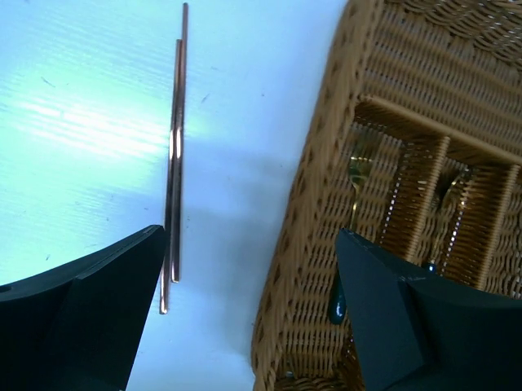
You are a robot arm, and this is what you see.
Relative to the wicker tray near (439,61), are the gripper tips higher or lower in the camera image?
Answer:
lower
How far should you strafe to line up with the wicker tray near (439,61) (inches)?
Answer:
7.0 in right
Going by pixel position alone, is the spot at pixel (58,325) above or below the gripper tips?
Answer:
below
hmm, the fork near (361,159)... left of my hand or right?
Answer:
right
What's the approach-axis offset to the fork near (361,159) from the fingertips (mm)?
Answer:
approximately 137 mm
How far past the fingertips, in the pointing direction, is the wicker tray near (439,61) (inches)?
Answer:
approximately 8.7 in
